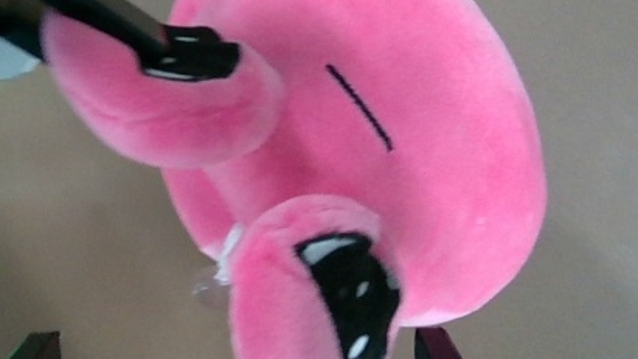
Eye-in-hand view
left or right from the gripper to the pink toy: Right.
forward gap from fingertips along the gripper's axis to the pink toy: 11.7 cm.
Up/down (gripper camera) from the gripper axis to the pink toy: Up.
